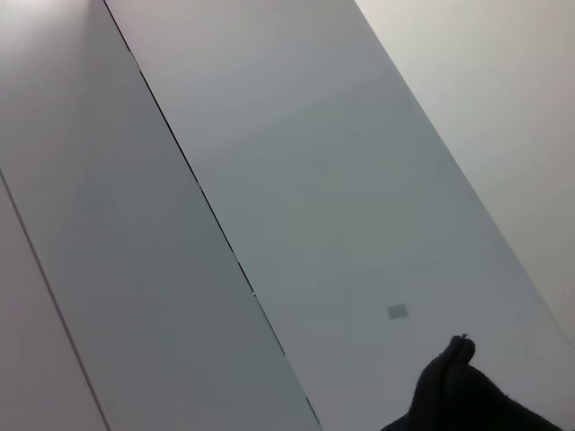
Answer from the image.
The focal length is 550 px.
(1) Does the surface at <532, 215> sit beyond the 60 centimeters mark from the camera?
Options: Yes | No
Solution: Yes
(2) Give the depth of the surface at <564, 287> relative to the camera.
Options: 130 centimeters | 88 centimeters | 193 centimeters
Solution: 130 centimeters
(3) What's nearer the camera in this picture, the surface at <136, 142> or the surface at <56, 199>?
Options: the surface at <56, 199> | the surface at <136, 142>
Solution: the surface at <56, 199>
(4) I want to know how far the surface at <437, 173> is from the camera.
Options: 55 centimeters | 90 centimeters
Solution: 90 centimeters
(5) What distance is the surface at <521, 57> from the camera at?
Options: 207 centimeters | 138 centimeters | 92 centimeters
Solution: 138 centimeters
